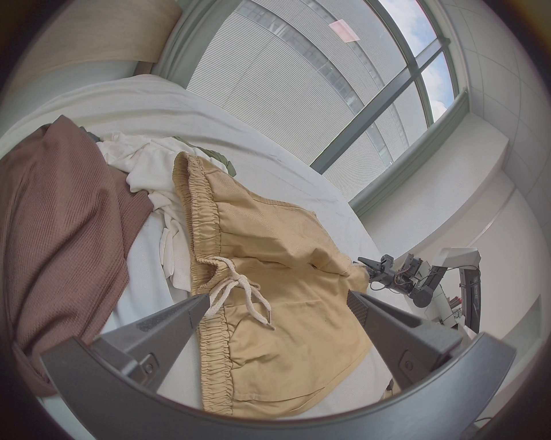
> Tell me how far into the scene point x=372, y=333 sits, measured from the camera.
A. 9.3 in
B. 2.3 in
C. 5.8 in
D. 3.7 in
B. 2.3 in
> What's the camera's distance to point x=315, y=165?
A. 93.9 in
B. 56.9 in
B. 56.9 in
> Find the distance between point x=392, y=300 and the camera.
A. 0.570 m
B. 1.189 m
A. 0.570 m
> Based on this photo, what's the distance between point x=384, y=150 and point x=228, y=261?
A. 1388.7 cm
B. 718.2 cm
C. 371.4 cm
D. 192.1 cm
D. 192.1 cm
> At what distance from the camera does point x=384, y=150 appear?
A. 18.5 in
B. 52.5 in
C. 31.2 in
B. 52.5 in
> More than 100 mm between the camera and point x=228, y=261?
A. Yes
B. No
A. Yes
